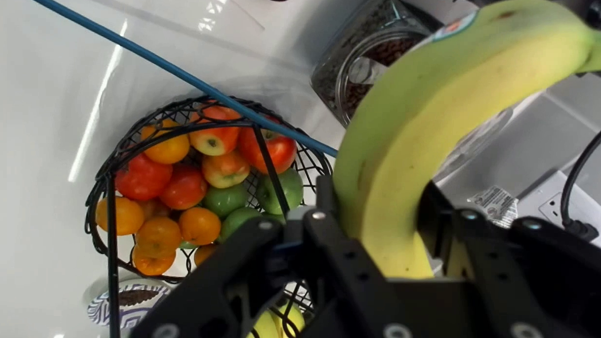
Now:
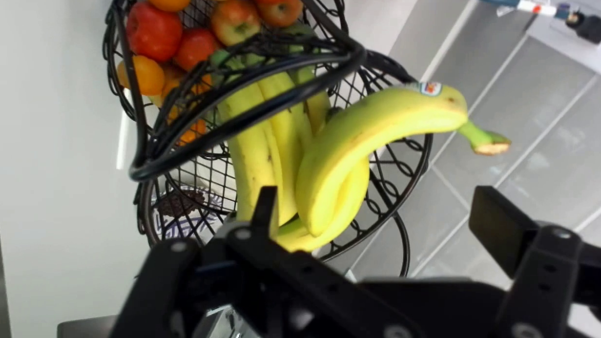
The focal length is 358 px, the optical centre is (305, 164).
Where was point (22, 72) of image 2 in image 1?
out of view
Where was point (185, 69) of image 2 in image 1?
[167, 205]
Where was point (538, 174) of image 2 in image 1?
out of view
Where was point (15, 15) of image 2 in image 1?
[0, 139]
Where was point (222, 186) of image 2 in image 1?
hidden
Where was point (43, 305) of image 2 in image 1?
out of view
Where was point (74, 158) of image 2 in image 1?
[28, 254]
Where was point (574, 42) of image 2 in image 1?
hidden
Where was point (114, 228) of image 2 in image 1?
[55, 313]
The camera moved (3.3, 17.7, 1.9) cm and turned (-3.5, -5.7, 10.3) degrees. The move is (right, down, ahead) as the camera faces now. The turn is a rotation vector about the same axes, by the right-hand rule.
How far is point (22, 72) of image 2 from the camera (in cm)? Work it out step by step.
Match in image 1: out of view, so can't triangulate
Depth ≈ 45.9 cm
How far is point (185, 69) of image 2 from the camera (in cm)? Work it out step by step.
Match in image 1: (167, 205)
Lens distortion: small
Corrected for the turn = (167, 205) rotated by (3.5, 5.7, -10.3) degrees = (214, 202)
Shift in y = 202 − 69 = 133 px
Pixels from centre = 202 − 164 = 38 px
Depth = (focal length × move down − pixels from centre × move ahead) / shift = (358 × 17.7 − 38 × 1.9) / 133 = (6336.6 − 72.2) / 133 = 6264.4 / 133 = 47.1 cm
